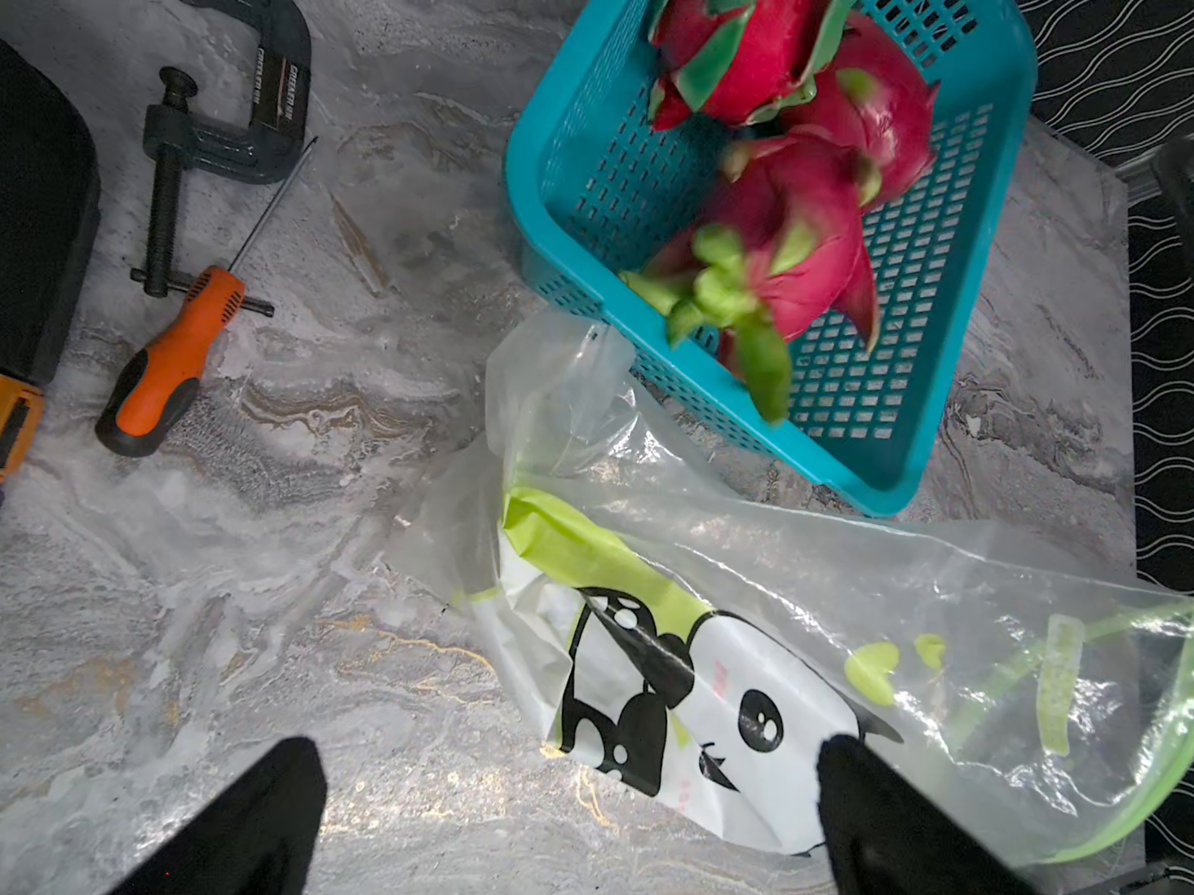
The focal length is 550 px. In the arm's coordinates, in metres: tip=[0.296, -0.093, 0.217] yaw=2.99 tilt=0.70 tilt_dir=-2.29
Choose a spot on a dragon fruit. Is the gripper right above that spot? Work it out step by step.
Dragon fruit: pixel (873, 103)
Going straight down, the gripper lands at: (411, 607)
Gap right in the image ≈ 0.245 m
Gap up in the image ≈ 0.273 m
Image right, in the arm's axes = (cos(yaw), sin(yaw)) = (cos(2.99), sin(2.99)) = (-0.989, 0.151)
Image up, in the arm's axes = (-sin(yaw), cos(yaw)) = (-0.151, -0.989)
Move = gap right * image right + gap up * image up = 0.245 * (-0.989, 0.151) + 0.273 * (-0.151, -0.989) = (-0.284, -0.233) m
New position = tip + move = (0.296, -0.093) + (-0.284, -0.233) = (0.012, -0.326) m
Distance to move = sqrt((-0.284)^2 + (-0.233)^2) = 0.367 m
Lined up (within 0.02 m)? 0.367 >= 0.02, so no
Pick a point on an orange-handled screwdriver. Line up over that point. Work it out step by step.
Orange-handled screwdriver: pixel (160, 378)
Going straight down, the gripper lands at: (411, 607)
Gap right in the image ≈ -0.106 m
Gap up in the image ≈ 0.095 m
Image right, in the arm's axes = (cos(yaw), sin(yaw)) = (cos(2.99), sin(2.99)) = (-0.989, 0.151)
Image up, in the arm's axes = (-sin(yaw), cos(yaw)) = (-0.151, -0.989)
Move = gap right * image right + gap up * image up = -0.106 * (-0.989, 0.151) + 0.095 * (-0.151, -0.989) = (0.090, -0.110) m
New position = tip + move = (0.296, -0.093) + (0.090, -0.110) = (0.386, -0.203) m
Distance to move = sqrt(0.090^2 + (-0.110)^2) = 0.142 m
Already lined up (within 0.02 m)? 0.142 >= 0.02, so no
